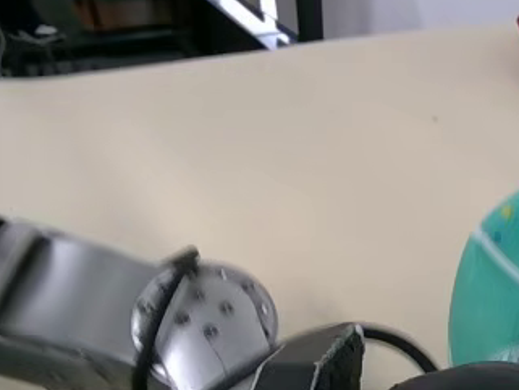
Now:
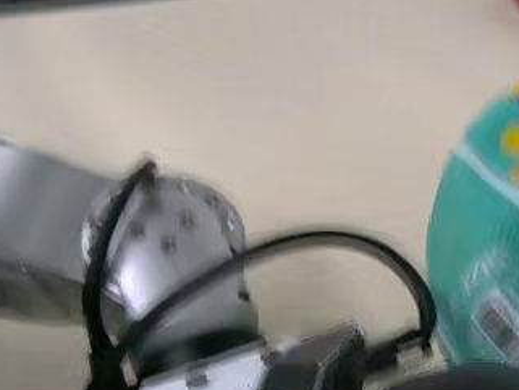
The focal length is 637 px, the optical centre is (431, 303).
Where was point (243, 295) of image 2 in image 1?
hidden
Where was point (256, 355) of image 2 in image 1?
out of view
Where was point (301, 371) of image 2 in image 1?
on the gripper
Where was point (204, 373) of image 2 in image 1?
out of view
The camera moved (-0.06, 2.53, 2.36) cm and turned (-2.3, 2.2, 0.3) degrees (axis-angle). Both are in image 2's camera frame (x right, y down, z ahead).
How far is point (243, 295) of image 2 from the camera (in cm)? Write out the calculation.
Match in image 1: hidden, so can't triangulate
Depth by eye ≈ 23.5 cm
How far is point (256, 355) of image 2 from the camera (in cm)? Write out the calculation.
Match in image 1: out of view, so can't triangulate
Depth by eye ≈ 21.3 cm
